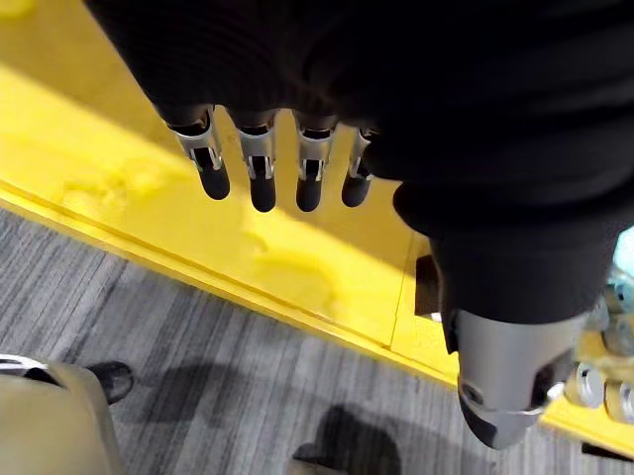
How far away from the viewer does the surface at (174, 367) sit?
Roughly 525 millimetres.
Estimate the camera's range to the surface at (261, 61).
63 millimetres.
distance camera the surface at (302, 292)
The camera is 417 millimetres from the surface at (302, 292).
